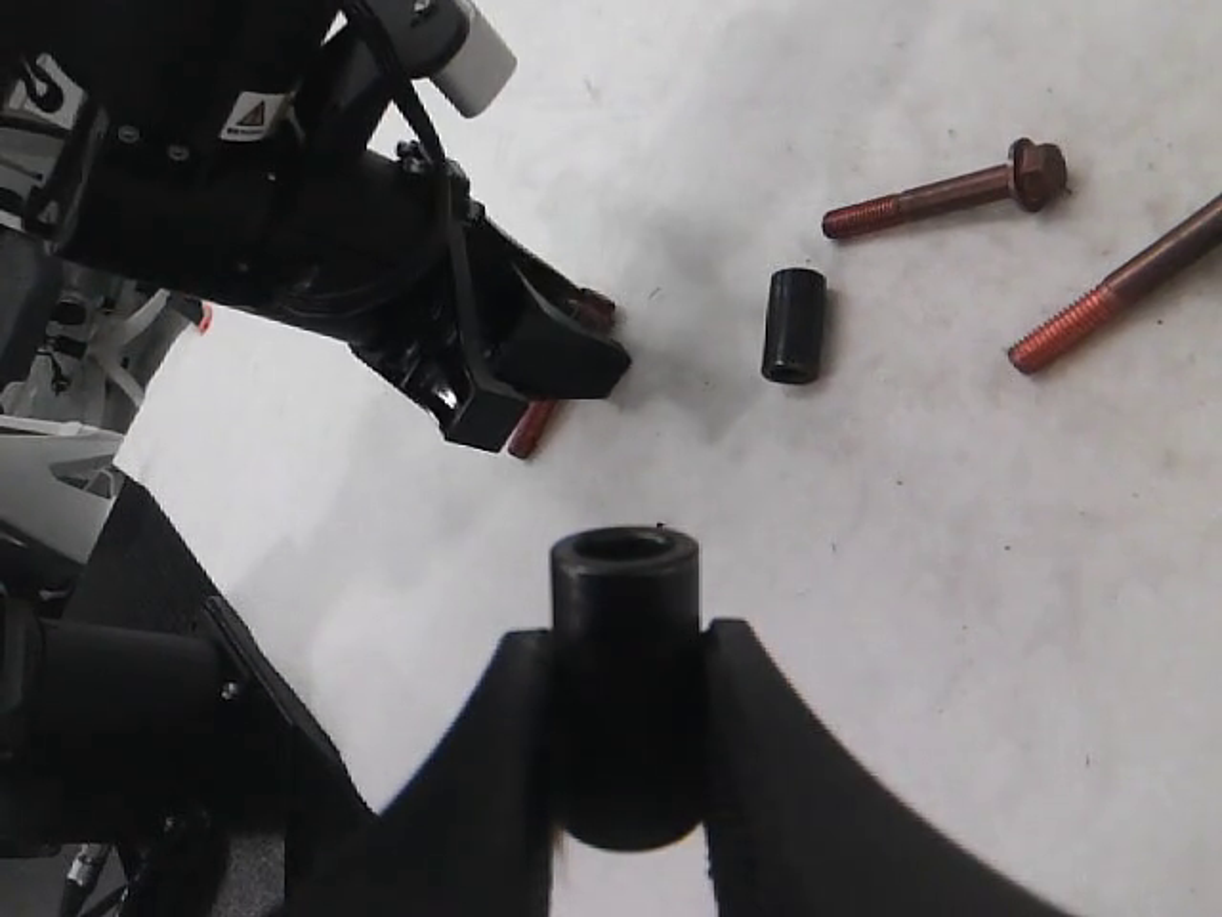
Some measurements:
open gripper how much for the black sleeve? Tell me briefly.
I'd estimate 0.017 meters.
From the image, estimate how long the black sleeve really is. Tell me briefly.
Estimated 0.037 meters.
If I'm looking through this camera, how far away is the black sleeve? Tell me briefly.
Its depth is about 0.105 meters.
